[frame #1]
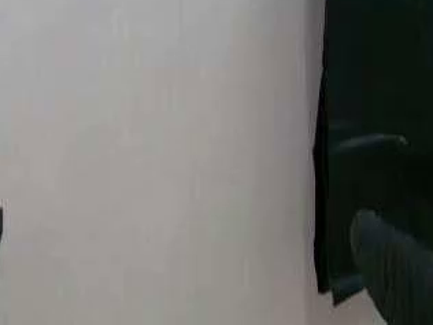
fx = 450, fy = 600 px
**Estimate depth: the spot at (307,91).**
18.9 in

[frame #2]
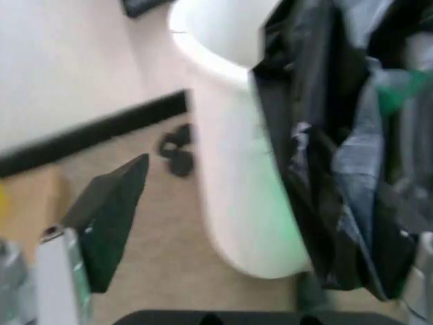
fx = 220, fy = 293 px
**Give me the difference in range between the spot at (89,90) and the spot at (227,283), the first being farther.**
5.0 in

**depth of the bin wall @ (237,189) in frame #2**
9.4 in

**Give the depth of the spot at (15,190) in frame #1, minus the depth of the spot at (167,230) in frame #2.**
2.8 in

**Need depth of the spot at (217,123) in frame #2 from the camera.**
8.4 in

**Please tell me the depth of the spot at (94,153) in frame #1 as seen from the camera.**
18.3 in

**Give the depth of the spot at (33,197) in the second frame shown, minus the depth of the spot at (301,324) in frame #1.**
-7.0 in

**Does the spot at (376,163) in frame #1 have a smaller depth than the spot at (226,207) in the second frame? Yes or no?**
No

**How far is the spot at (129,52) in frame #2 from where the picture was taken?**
18.4 in

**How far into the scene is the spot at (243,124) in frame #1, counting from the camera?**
18.8 in

